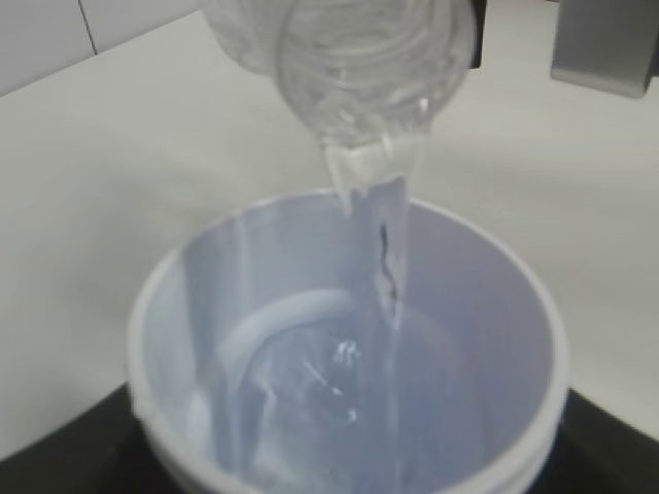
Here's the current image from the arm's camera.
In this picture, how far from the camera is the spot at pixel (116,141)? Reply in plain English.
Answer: By my estimate, the spot at pixel (116,141) is 14.9 inches from the camera.
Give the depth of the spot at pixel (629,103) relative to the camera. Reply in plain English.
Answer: In this image, the depth of the spot at pixel (629,103) is roughly 16.9 inches.
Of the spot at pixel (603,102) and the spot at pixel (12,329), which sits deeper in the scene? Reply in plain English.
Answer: Comparing the spot at pixel (12,329) and the spot at pixel (603,102), the more distant object is the spot at pixel (603,102).
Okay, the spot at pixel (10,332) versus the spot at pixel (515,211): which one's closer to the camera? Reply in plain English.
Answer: The spot at pixel (10,332) and the spot at pixel (515,211) differ in depth, and the closer of them is the spot at pixel (10,332).
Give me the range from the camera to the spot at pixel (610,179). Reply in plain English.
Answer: The spot at pixel (610,179) has a depth from the camera of 13.7 inches.
